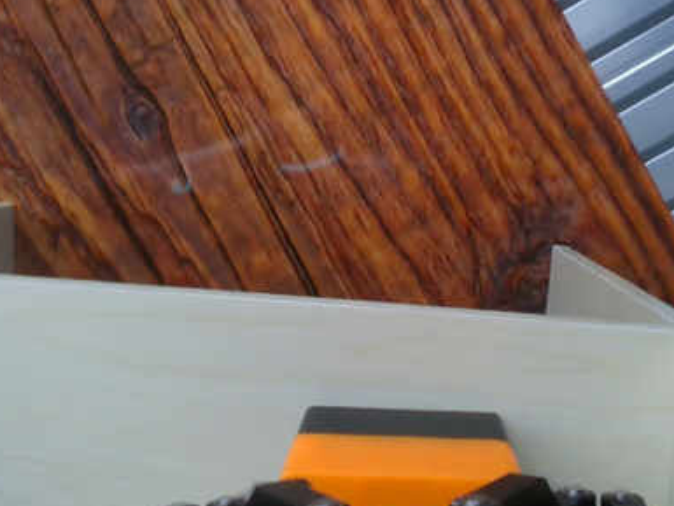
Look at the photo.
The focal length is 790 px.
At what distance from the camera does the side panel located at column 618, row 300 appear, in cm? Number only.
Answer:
38.6
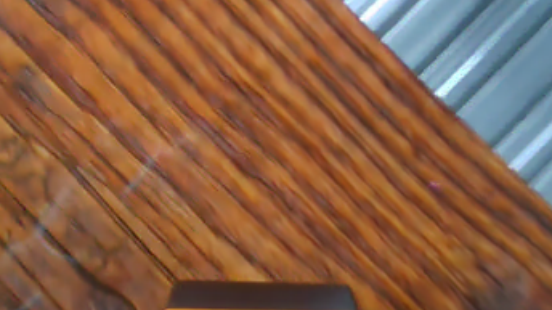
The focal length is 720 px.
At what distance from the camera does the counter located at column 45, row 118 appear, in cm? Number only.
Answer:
51.2
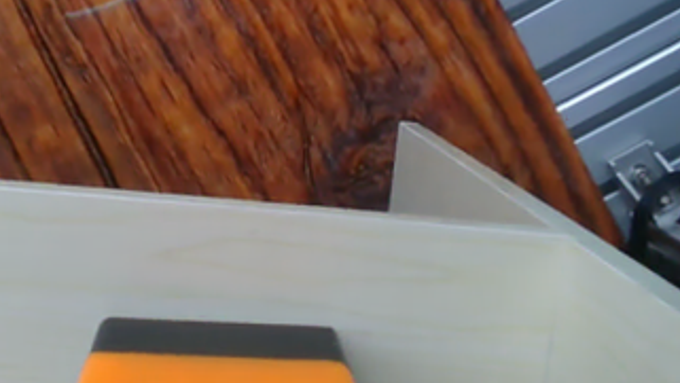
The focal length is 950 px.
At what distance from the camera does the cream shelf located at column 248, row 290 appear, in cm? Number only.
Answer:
30.7
